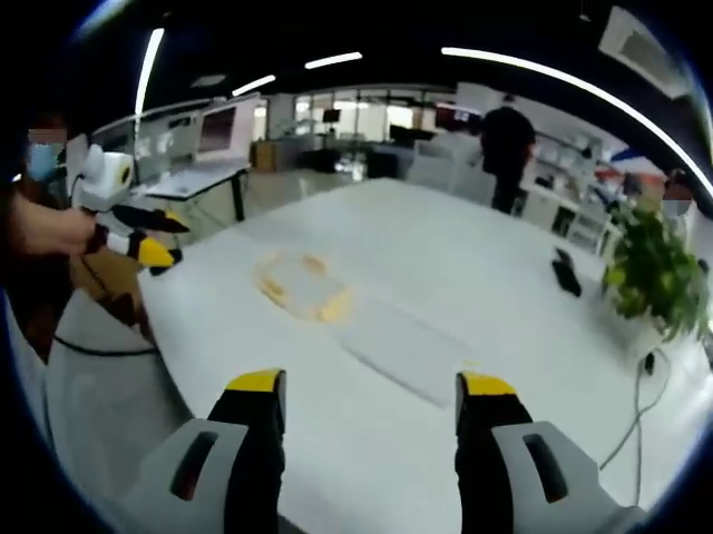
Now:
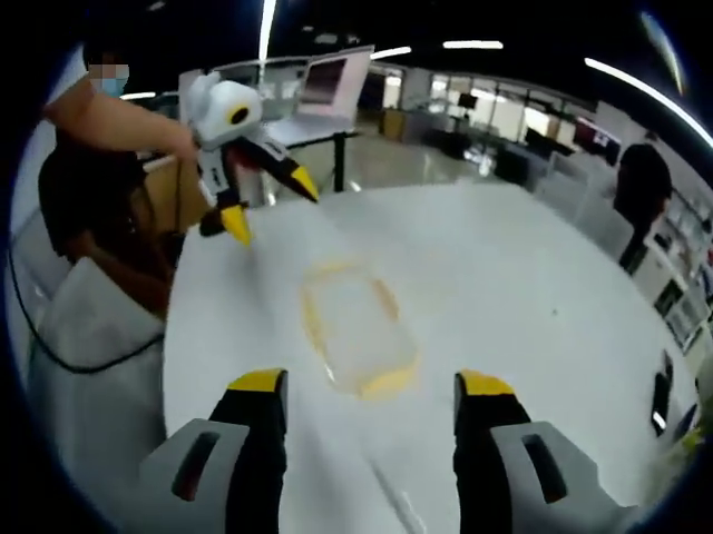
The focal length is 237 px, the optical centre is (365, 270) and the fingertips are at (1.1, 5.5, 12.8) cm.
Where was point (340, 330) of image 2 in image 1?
[292, 293]
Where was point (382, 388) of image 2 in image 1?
[334, 312]
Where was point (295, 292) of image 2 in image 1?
[250, 282]
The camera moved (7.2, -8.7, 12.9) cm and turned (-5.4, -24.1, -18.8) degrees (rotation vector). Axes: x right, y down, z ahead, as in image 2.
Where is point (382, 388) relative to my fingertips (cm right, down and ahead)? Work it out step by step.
Same point in image 1: (334, 312)
Lens distortion: too large to triangulate
Depth by eye ≈ 22.5 cm
Right of the camera ≈ 1.7 cm
Down from the camera ≈ 12.3 cm
Offset = (right, down, depth) − fingertips = (1.7, 12.3, 22.5) − (1.1, 5.5, 12.8) = (0.6, 6.8, 9.7) cm
If I closed now, would that point be between the fingertips? no
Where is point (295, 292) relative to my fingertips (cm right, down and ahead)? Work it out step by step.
Same point in image 1: (250, 282)
Lens distortion: too large to triangulate
Depth by eye ≈ 31.7 cm
Right of the camera ≈ -9.7 cm
Down from the camera ≈ 2.9 cm
Offset = (right, down, depth) − fingertips = (-9.7, 2.9, 31.7) − (1.1, 5.5, 12.8) = (-10.8, -2.6, 18.9) cm
If I closed now, would that point be between the fingertips? no
